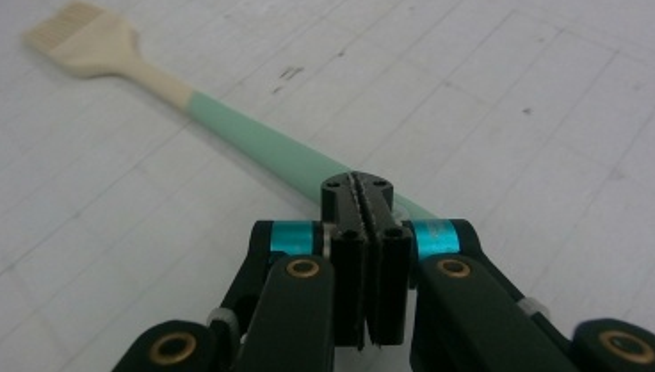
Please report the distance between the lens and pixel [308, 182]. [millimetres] 121
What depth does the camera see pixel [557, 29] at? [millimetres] 148
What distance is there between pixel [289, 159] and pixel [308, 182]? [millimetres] 11
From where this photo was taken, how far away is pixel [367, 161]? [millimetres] 125
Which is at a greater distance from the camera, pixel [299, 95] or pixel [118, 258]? pixel [299, 95]
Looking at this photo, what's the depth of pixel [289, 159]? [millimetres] 126
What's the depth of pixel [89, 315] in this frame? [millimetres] 105
